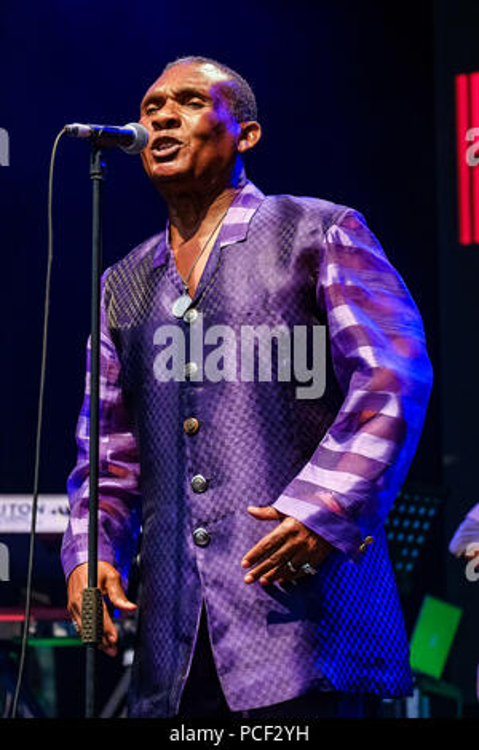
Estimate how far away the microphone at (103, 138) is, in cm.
480.4
